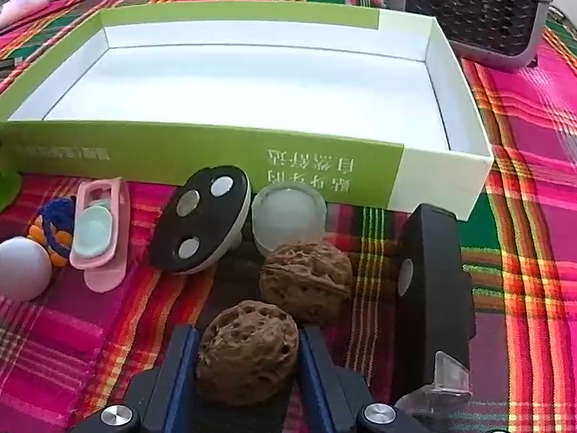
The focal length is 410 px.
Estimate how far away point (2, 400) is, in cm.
12.2
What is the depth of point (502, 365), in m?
0.117
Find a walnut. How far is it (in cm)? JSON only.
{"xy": [250, 344], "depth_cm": 10.3}
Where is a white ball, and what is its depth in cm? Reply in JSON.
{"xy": [20, 269], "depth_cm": 13.8}
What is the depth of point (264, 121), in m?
0.208
